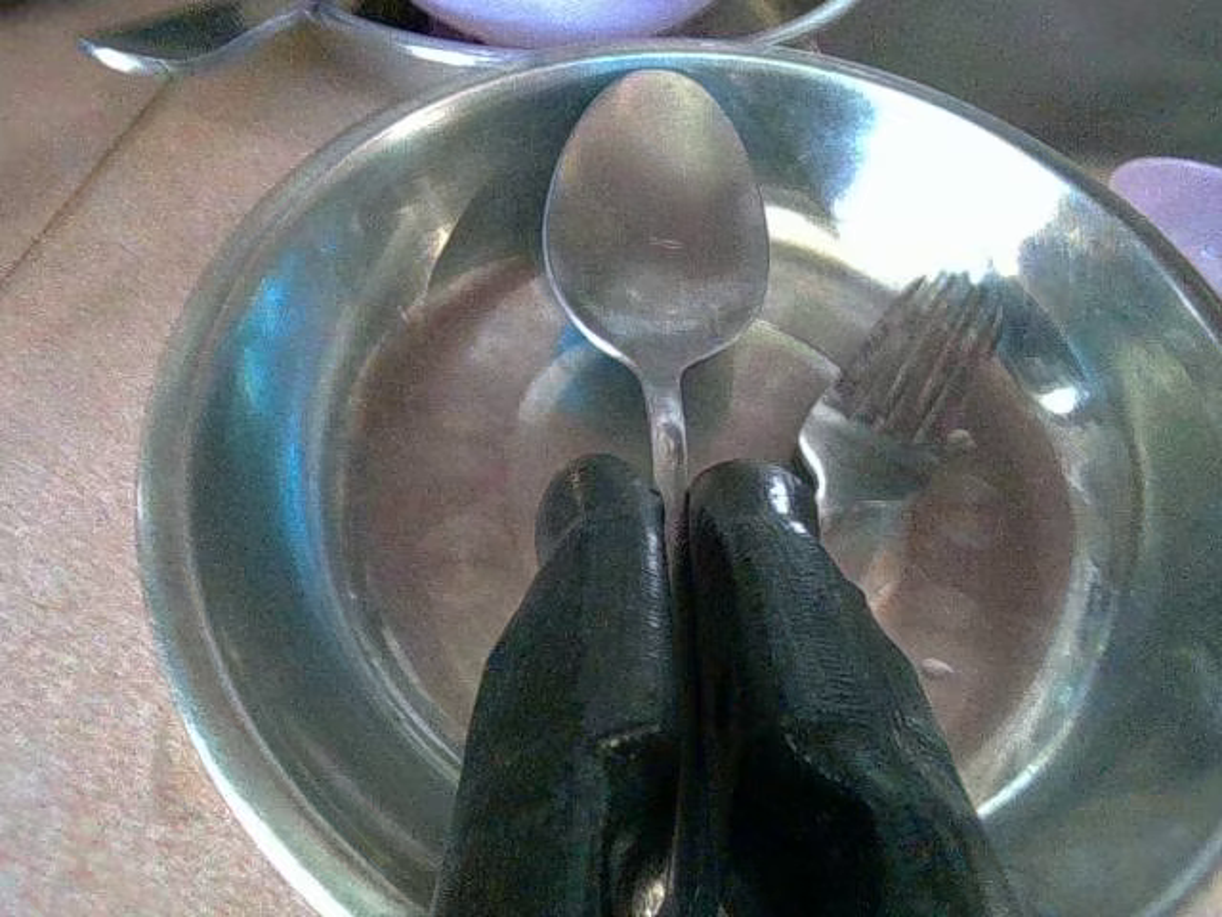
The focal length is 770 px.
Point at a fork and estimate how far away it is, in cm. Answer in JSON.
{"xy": [917, 352], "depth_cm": 15.2}
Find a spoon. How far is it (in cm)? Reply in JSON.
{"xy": [653, 230], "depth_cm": 13.6}
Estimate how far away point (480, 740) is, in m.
0.061
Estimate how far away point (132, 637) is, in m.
0.119
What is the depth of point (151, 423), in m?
0.112
